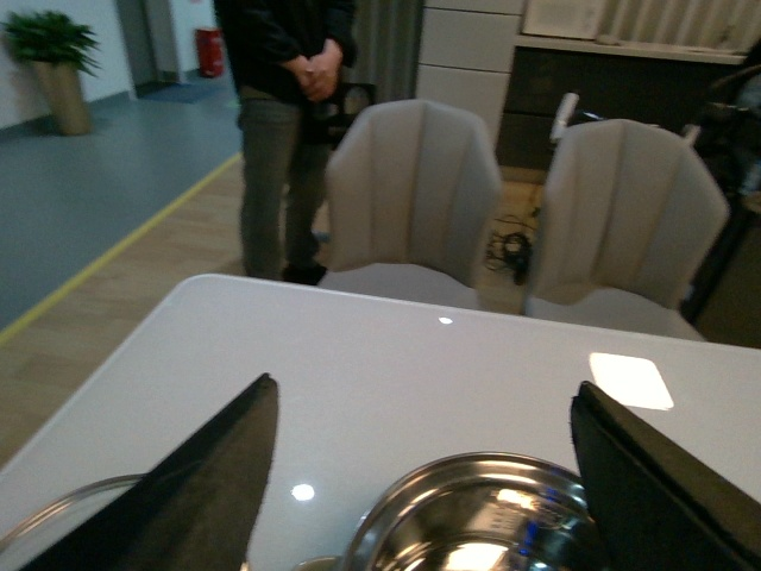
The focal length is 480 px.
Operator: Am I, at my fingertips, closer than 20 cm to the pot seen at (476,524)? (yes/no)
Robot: No.
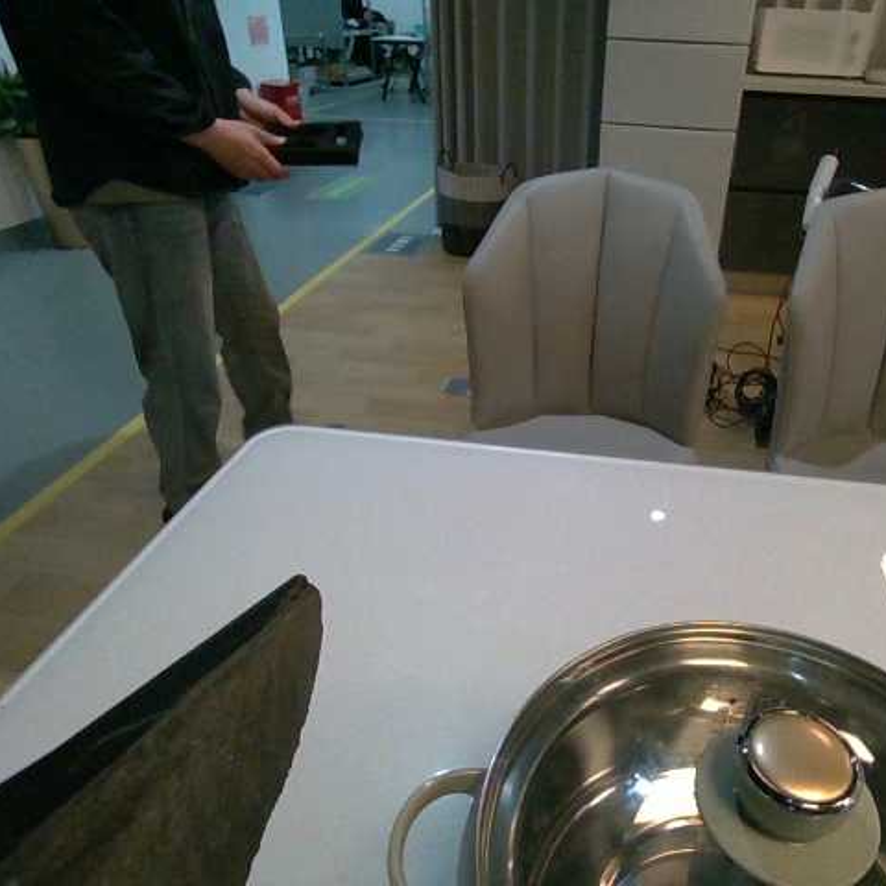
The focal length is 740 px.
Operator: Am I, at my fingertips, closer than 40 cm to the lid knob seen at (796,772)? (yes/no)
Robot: Yes.
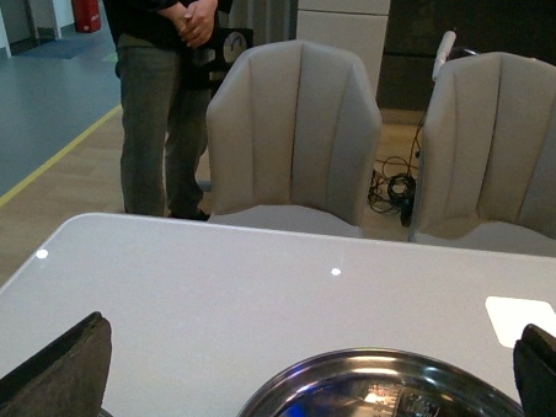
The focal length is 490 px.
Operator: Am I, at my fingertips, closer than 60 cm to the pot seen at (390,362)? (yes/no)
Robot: Yes.
